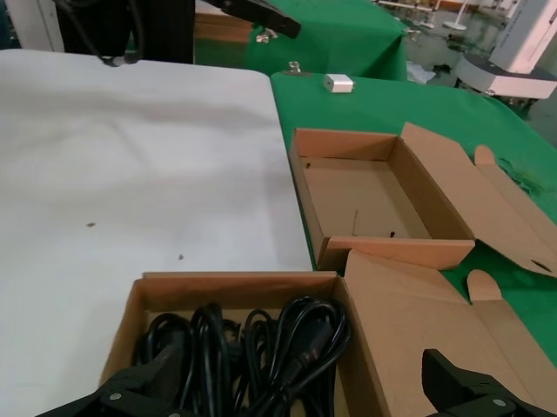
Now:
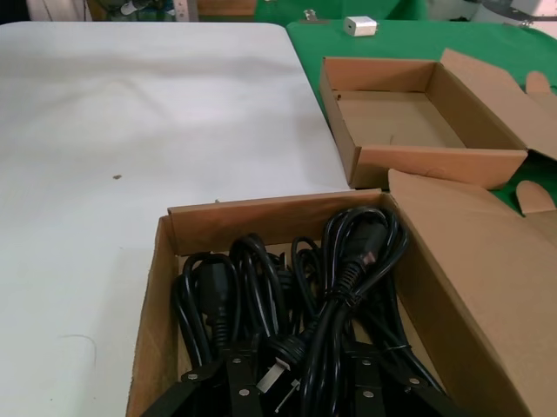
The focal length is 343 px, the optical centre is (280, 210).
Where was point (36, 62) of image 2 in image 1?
[28, 95]
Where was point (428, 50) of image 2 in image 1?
[397, 112]
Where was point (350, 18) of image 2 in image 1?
[329, 75]
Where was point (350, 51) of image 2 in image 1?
[326, 108]
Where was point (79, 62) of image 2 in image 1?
[69, 98]
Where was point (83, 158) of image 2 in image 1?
[62, 203]
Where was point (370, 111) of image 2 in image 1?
[335, 173]
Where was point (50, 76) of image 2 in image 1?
[40, 111]
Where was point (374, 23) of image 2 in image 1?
[351, 82]
